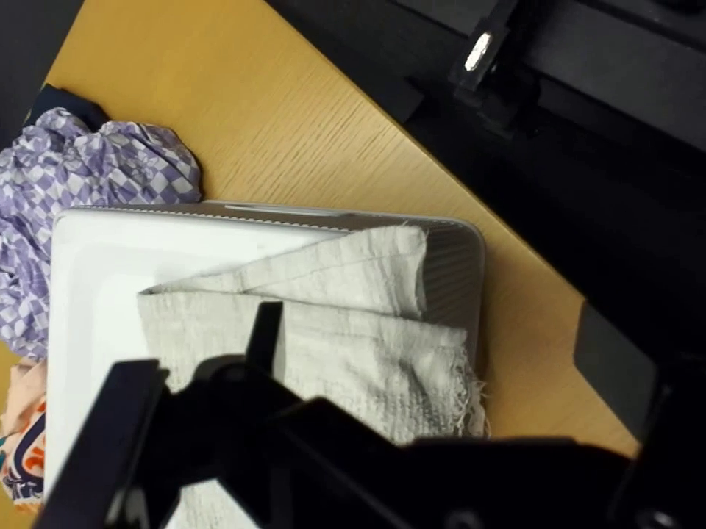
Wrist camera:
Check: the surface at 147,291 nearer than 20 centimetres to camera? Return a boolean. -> False
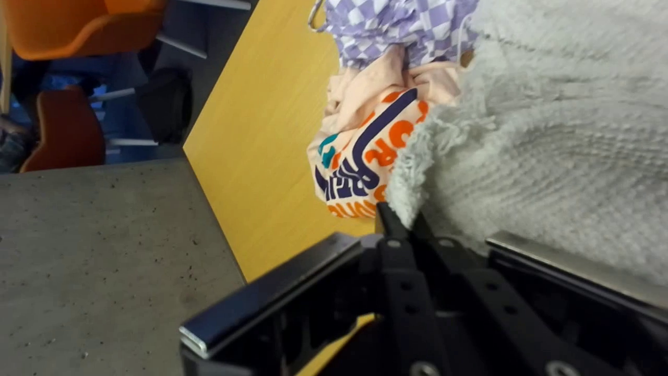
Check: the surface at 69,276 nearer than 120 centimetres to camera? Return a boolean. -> True
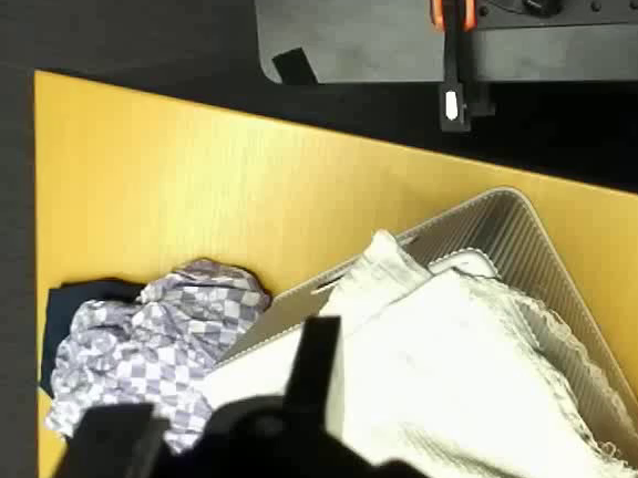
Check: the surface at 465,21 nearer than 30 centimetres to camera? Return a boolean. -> False
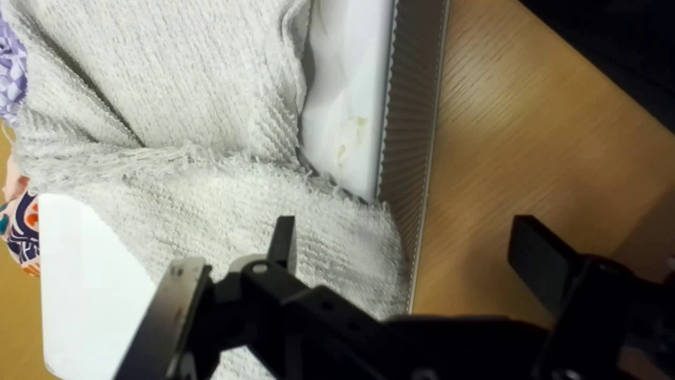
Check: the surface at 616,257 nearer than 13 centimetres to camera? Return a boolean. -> False
